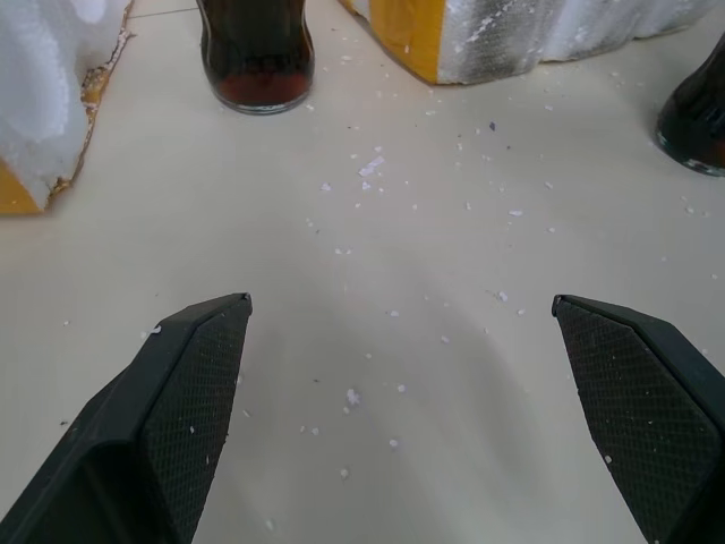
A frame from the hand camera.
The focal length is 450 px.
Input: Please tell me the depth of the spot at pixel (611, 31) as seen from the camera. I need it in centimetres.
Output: 27.0 centimetres
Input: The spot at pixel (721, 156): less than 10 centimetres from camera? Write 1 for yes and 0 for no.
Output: 0
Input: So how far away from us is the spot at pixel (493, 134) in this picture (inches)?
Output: 9.0 inches
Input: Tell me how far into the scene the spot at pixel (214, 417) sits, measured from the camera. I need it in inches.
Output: 3.1 inches
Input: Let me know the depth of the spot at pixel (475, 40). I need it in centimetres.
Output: 23.2 centimetres
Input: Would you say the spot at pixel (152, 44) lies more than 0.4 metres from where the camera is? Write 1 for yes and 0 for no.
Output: 0
